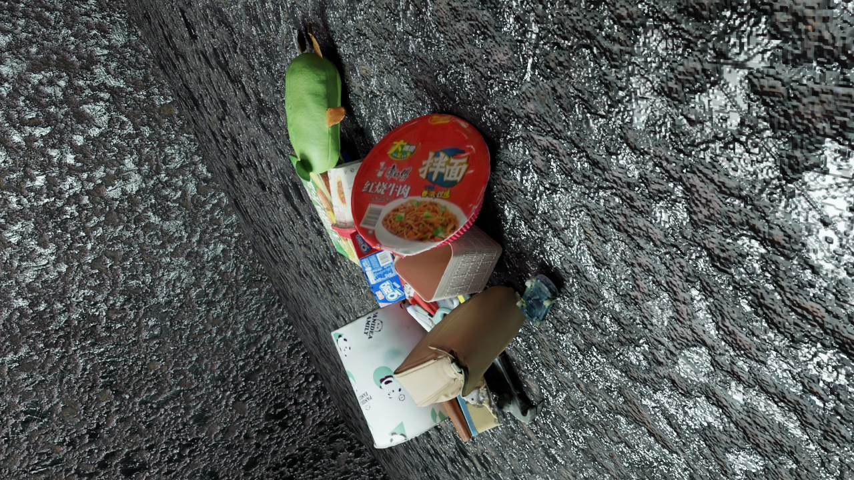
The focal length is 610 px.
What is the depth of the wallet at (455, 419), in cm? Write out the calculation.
Opposite edges: (448, 400), (468, 441)
Real span ≈ 8.3 cm
Apparent span = √((468 − 448)² + (441 − 400)²) = 46 px
Distance from the camera = focal length × real span ÷ apparent span = 610 × 8.3 ÷ 46 = 110.1 cm
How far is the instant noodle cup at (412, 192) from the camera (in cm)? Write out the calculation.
Opposite edges: (420, 116), (420, 253)
Real span ≈ 17.1 cm
Apparent span = 253 − 116 = 137 px
Distance from the camera = focal length × real span ÷ apparent span = 610 × 17.1 ÷ 137 = 76.1 cm
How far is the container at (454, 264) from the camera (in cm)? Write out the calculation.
Opposite edges: (410, 285), (501, 247)
Real span ≈ 13.5 cm
Apparent span = √((501 − 410)² + (285 − 247)²) = 99 px
Distance from the camera = focal length × real span ÷ apparent span = 610 × 13.5 ÷ 99 = 83.2 cm
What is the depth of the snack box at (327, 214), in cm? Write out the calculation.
Opposite edges: (311, 173), (355, 264)
Real span ≈ 19.5 cm
Apparent span = √((355 − 311)² + (264 − 173)²) = 101 px
Distance from the camera = focal length × real span ÷ apparent span = 610 × 19.5 ÷ 101 = 117.8 cm
